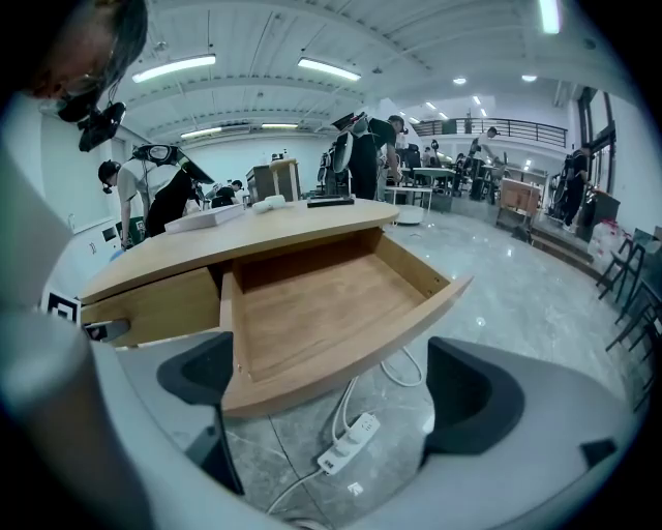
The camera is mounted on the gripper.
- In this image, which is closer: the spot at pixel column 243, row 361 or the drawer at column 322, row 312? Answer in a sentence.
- Between the spot at pixel column 243, row 361 and the drawer at column 322, row 312, the one closer to the camera is the spot at pixel column 243, row 361.
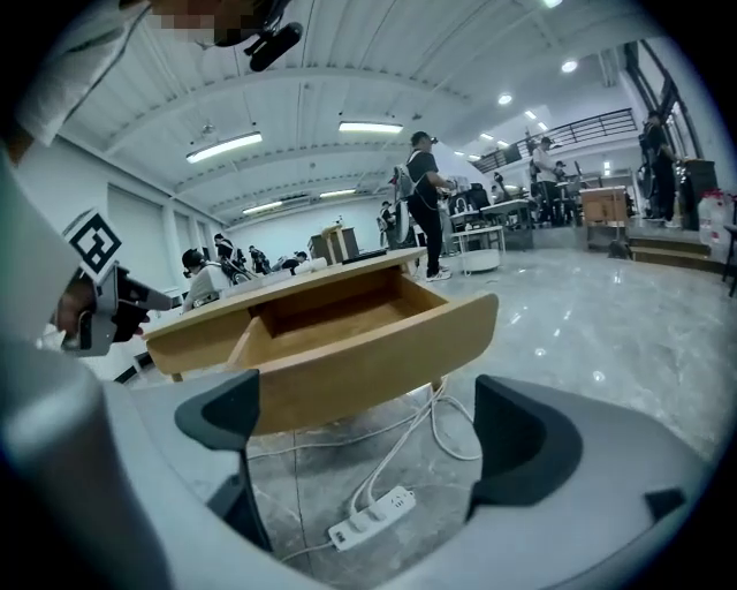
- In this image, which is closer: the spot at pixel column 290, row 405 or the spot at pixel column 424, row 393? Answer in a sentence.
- Between the spot at pixel column 290, row 405 and the spot at pixel column 424, row 393, the one closer to the camera is the spot at pixel column 290, row 405.
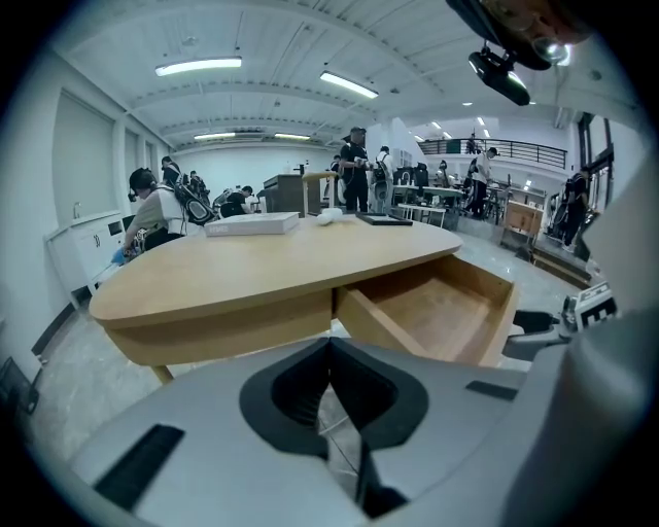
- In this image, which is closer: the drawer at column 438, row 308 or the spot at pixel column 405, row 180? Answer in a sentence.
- Between the drawer at column 438, row 308 and the spot at pixel column 405, row 180, the one closer to the camera is the drawer at column 438, row 308.
